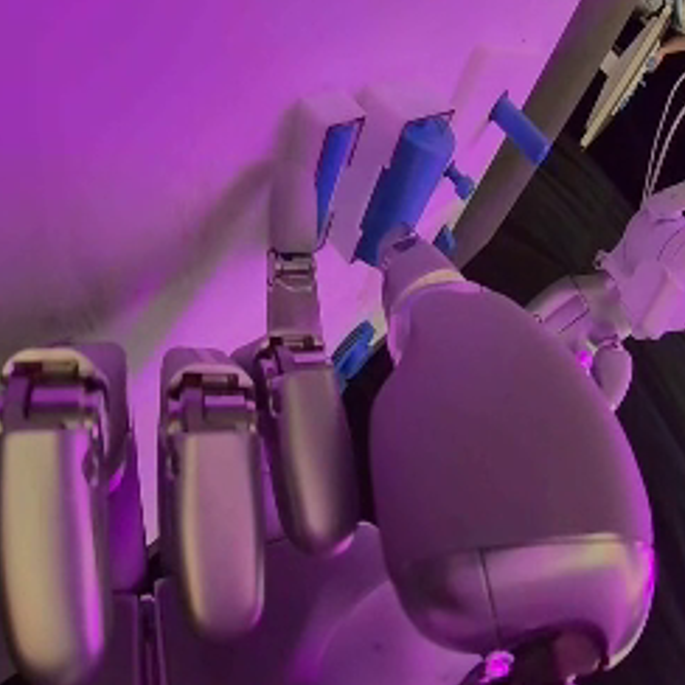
Q1. Is distance camera to the block at (402, 192) smaller than 6 cm?
A1. No

Q2. Find the distance between pixel (400, 113) and the block at (402, 192). In cm, please. Digits only.
A2. 2.5

Q3. What's the camera's distance to pixel (77, 183)? In cm, please. Digits only.
A3. 7.2

Q4. Find the distance between pixel (77, 183) and pixel (439, 7). In cm, please. Digits only.
A4. 13.5

Q5. Say the depth of pixel (439, 7). In cm, please. Digits only.
A5. 12.3

Q6. How far away from the viewer does pixel (400, 113) sit? In cm, please. Digits only.
A6. 12.4

Q7. Along the viewing direction, how far away is pixel (357, 228)? In cm, please. Digits only.
A7. 15.9

Q8. What distance is there between pixel (147, 310) and pixel (394, 122)? In cm, please. Digits only.
A8. 10.0

